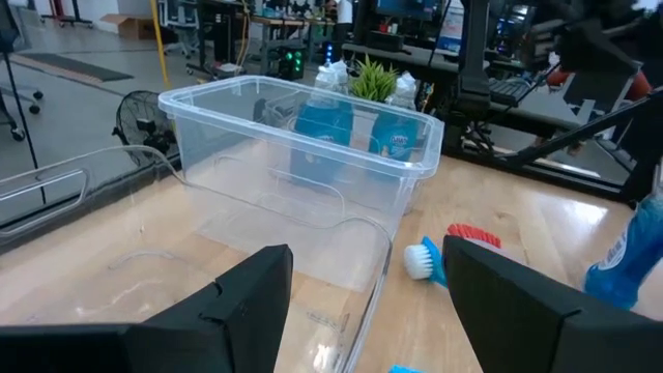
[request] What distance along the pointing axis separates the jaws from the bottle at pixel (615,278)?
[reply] 20.9 cm
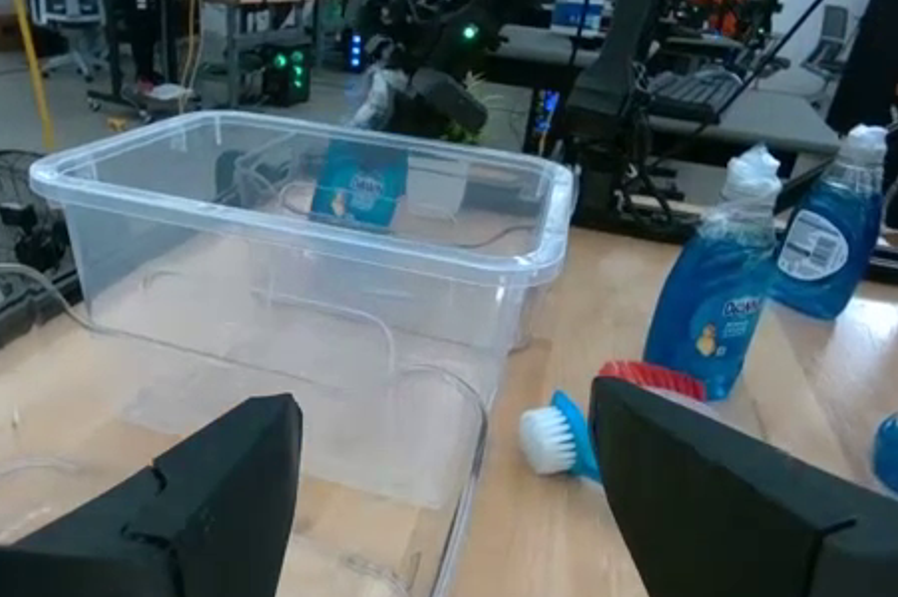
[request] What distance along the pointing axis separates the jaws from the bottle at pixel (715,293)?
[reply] 28.7 cm
